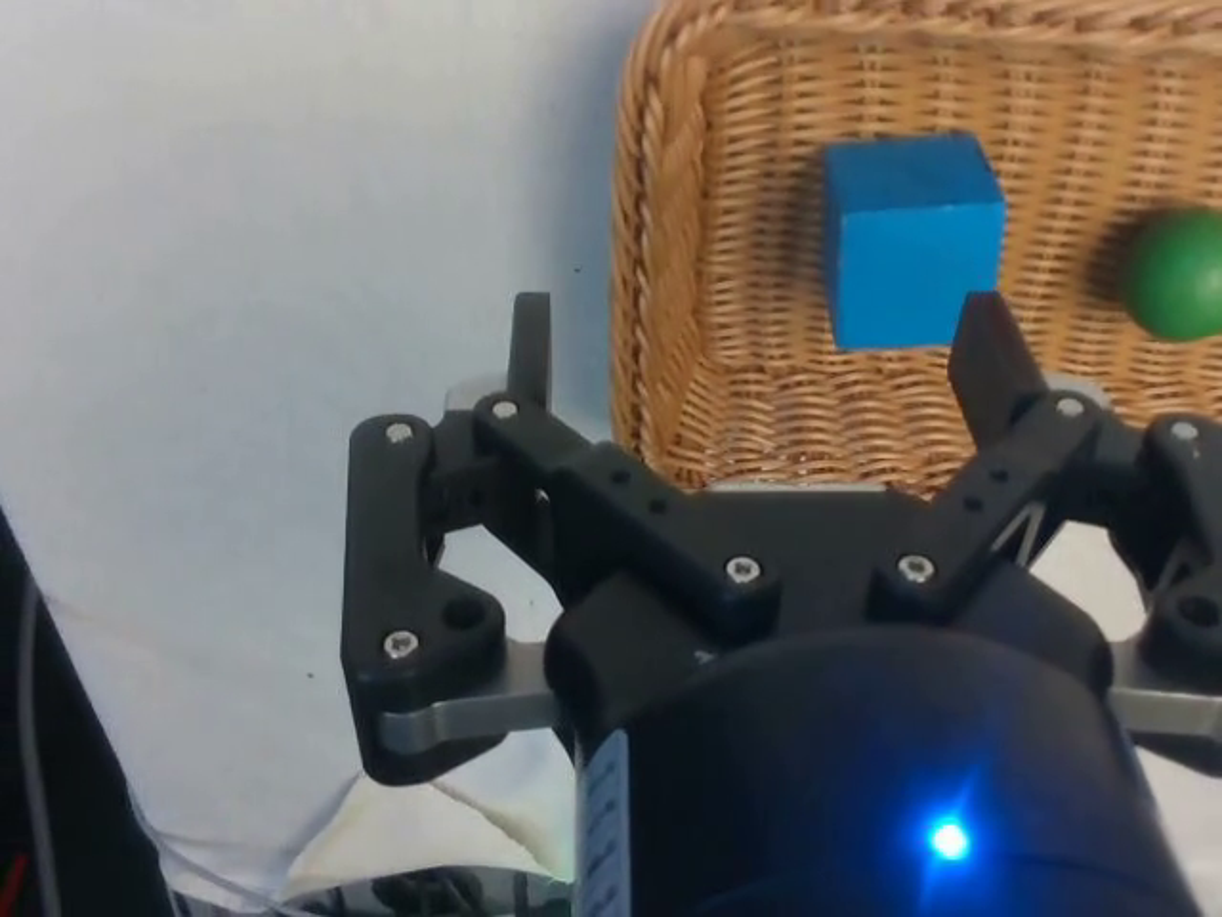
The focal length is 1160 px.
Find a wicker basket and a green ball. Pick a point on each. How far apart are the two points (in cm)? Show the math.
Wicker basket: at (652, 230), depth ≈ 35.4 cm
Green ball: at (1173, 272), depth ≈ 38.4 cm
Difference in the image plane ≈ 17.2 cm
Depth difference = 38.4 - 35.4 = 3.0 cm
Total distance = √(difference in the image plane² + depth difference²) = √(17.2² + 3.0²) = 17.5 cm
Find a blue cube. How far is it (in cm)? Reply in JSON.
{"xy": [915, 237], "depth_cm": 35.4}
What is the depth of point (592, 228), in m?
0.427
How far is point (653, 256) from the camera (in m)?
0.362
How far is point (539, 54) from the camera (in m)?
0.384
